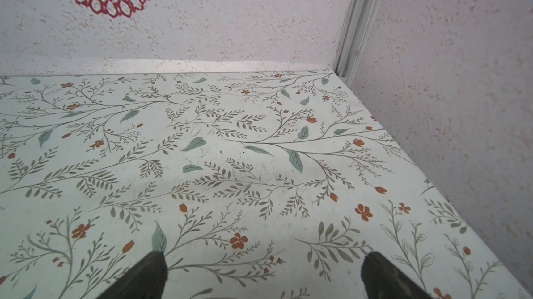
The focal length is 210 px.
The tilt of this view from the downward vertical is 47 degrees.
